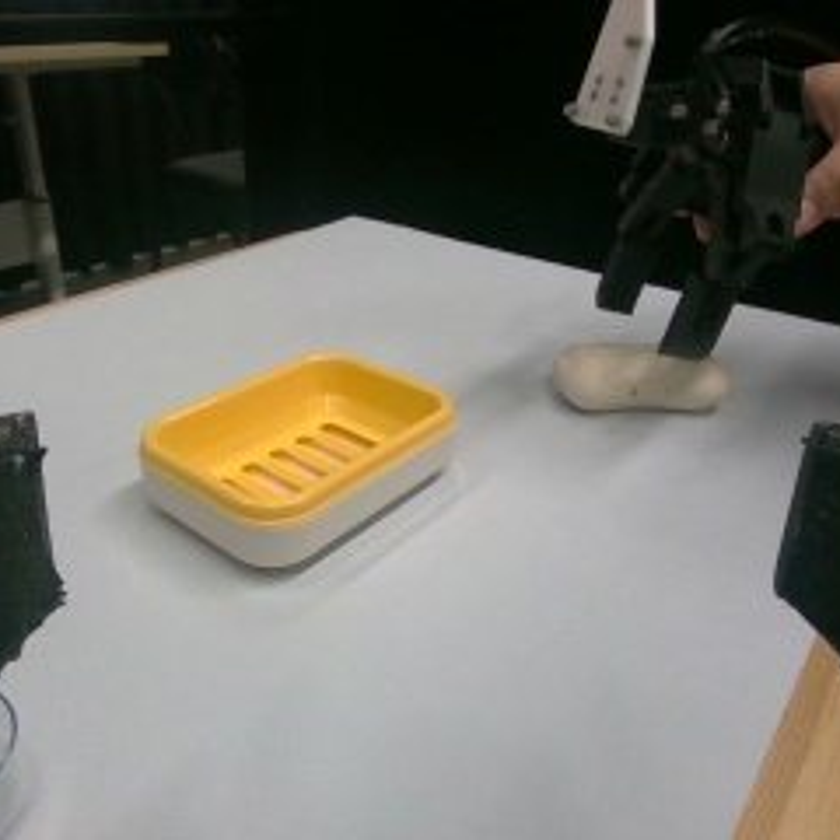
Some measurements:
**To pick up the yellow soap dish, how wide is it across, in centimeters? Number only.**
13.6

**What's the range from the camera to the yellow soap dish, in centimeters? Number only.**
35.9

